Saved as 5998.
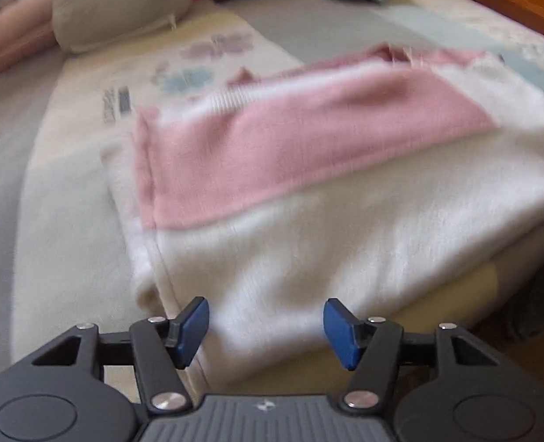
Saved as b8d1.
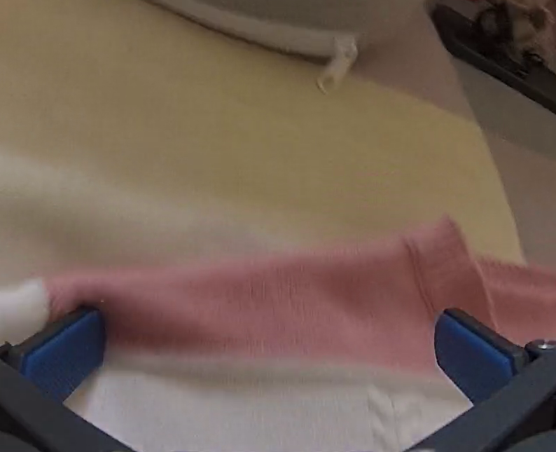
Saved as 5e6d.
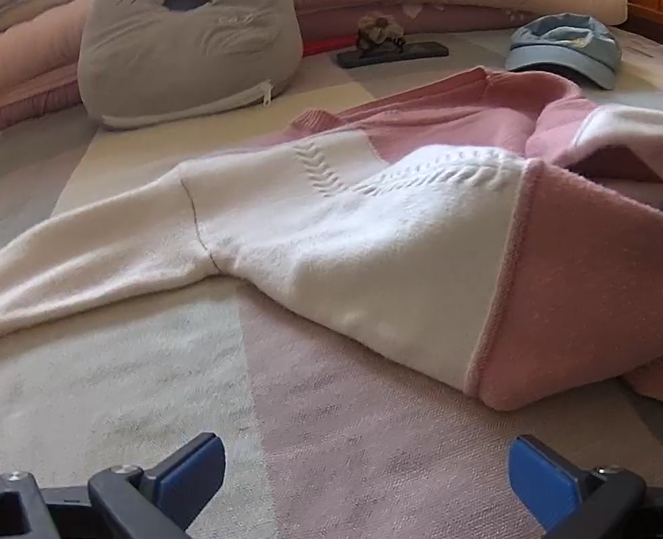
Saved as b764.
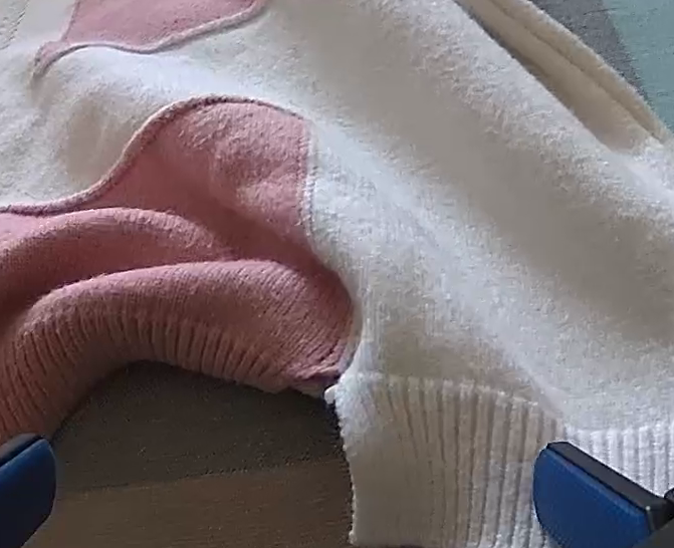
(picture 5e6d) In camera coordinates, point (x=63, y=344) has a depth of 27.5 cm.
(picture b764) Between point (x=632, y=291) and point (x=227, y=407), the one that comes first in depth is point (x=632, y=291).
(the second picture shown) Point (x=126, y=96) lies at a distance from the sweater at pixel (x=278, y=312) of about 10.0 cm.
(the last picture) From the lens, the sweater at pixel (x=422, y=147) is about 23.0 cm away.
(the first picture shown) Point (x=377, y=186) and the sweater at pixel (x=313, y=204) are 4.6 cm apart.
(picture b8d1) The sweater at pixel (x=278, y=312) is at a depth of 16.5 cm.
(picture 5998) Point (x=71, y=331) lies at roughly 8.0 cm from the camera.
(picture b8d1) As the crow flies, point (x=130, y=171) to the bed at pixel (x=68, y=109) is 3.4 cm.
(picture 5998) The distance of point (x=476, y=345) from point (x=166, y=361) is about 8.4 cm.
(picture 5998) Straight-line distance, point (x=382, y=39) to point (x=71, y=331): 49.9 cm.
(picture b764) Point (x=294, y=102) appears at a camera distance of 27.9 cm.
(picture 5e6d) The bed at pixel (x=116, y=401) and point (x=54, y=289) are 11.6 cm apart.
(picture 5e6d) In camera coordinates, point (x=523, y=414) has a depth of 20.5 cm.
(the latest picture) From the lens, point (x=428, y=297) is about 17.7 cm away.
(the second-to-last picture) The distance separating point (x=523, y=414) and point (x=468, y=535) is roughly 6.3 cm.
